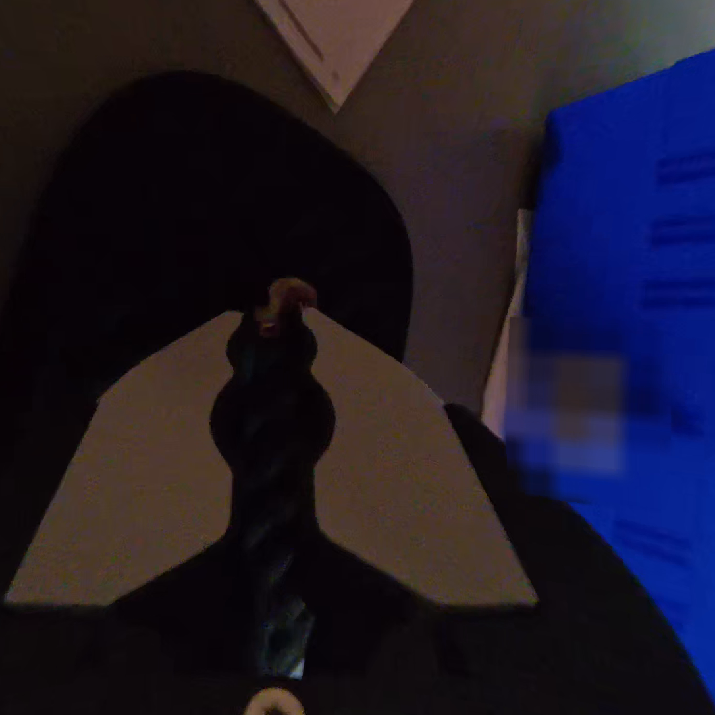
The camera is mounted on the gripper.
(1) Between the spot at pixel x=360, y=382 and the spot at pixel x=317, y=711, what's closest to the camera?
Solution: It looks like the spot at pixel x=317, y=711 is nearer.
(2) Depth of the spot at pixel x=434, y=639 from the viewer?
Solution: Roughly 2.5 inches.
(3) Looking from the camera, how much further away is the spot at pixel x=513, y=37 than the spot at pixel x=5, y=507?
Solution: It's 7.2 inches deeper.
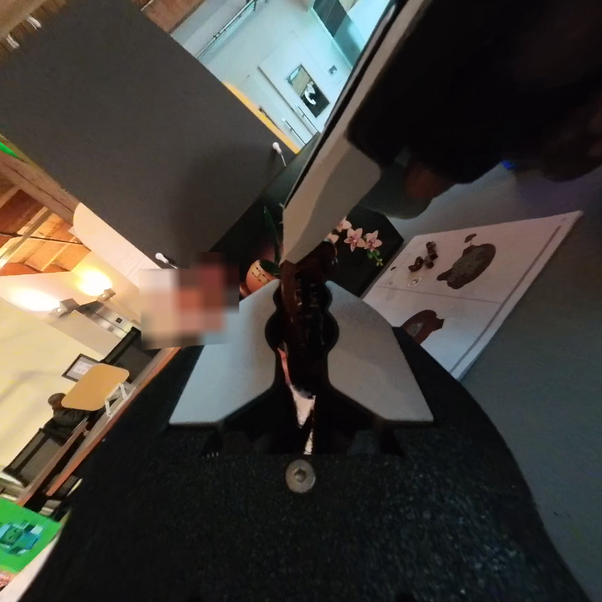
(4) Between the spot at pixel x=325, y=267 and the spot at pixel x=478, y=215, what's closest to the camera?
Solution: It looks like the spot at pixel x=325, y=267 is nearer.
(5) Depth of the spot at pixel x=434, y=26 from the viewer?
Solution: Roughly 1.9 inches.
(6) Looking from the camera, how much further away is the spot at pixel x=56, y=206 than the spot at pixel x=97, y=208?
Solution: It's 70.1 inches deeper.
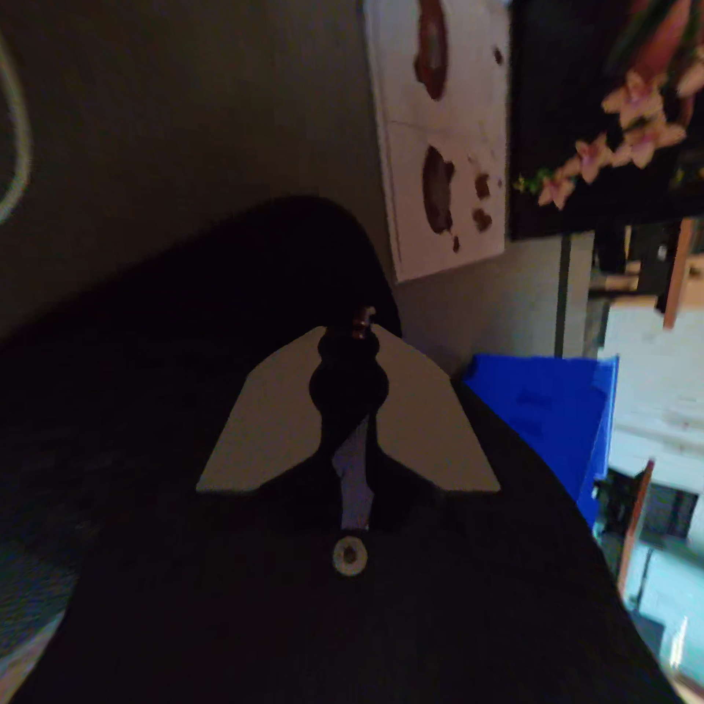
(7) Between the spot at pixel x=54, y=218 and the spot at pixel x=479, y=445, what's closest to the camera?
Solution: It looks like the spot at pixel x=479, y=445 is nearer.
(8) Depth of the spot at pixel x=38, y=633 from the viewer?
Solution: Roughly 3.9 inches.
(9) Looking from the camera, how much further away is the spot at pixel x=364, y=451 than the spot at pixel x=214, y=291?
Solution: It's 3.7 inches deeper.
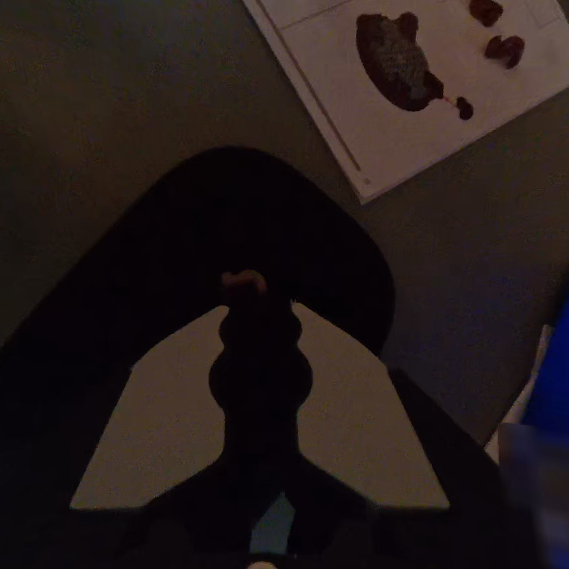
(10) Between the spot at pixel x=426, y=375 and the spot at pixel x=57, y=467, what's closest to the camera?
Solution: It looks like the spot at pixel x=57, y=467 is nearer.
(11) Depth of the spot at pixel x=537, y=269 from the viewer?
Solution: Roughly 8.4 inches.
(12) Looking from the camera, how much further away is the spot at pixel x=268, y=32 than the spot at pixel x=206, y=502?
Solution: It's 5.5 inches deeper.
